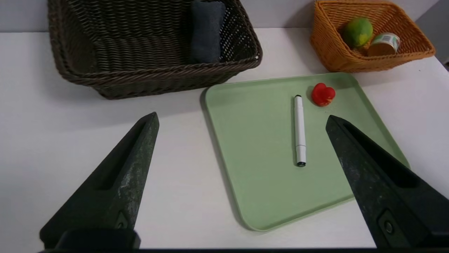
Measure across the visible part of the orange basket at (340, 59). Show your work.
Real span ≈ 28.7 cm
Edges: (311, 36), (424, 36)
Apparent span = 424 − 311 = 113 px
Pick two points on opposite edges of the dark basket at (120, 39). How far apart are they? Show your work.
Real span ≈ 29.6 cm
Edges: (52, 49), (261, 49)
Apparent span = 261 − 52 = 209 px
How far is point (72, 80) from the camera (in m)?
0.280
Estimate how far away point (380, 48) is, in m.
0.564
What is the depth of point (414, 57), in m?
0.519
